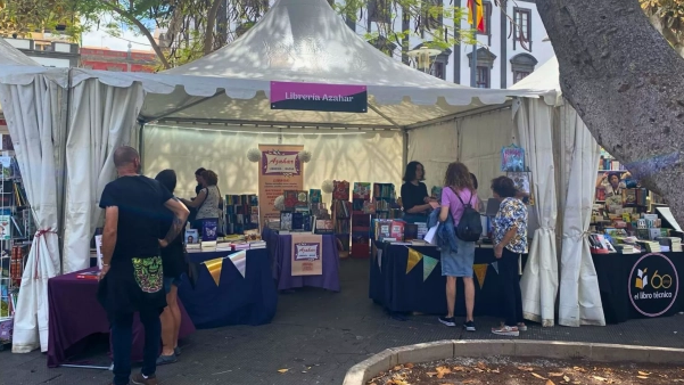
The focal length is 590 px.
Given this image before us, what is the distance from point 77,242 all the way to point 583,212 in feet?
16.6

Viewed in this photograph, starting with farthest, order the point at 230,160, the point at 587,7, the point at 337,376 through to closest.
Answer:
the point at 230,160 > the point at 337,376 > the point at 587,7

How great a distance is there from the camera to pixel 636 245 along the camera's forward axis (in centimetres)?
660

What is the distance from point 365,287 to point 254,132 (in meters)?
3.98

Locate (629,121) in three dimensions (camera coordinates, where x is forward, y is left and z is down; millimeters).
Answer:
(2672, -1299, -321)

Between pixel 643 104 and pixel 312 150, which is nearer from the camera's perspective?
pixel 643 104

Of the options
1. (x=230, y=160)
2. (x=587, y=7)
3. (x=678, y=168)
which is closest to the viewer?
(x=678, y=168)

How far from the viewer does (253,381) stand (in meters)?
4.53

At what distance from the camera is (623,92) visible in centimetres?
272

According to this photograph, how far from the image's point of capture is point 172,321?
4841mm

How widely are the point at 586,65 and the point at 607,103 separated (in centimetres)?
26

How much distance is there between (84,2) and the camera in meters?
10.3

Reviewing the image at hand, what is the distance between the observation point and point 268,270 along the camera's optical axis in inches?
241

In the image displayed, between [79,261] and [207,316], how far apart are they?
1358 millimetres

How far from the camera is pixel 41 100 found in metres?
5.24

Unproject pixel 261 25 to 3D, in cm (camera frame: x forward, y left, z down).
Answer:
(785, 108, -223)

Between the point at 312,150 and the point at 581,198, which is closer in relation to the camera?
the point at 581,198

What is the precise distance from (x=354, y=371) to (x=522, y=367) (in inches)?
51.5

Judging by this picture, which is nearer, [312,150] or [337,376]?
[337,376]

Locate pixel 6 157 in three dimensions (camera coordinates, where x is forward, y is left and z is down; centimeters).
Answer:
(532, 306, -32)

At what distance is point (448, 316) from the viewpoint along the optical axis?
20.2 ft

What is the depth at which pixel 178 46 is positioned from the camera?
12.0 metres

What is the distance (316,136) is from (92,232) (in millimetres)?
6094
